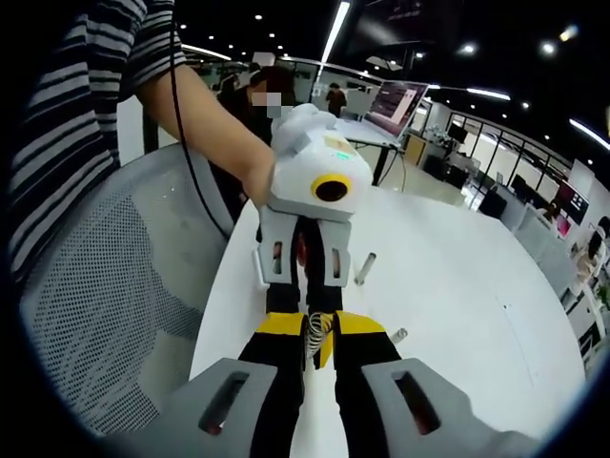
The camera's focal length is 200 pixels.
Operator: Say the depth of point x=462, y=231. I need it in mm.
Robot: 538
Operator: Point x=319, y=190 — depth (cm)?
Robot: 13.6
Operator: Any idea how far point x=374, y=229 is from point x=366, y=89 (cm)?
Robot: 555.9
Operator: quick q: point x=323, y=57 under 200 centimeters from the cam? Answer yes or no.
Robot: No.
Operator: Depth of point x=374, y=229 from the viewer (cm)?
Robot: 43.5
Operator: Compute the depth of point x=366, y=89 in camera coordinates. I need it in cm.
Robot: 439.7
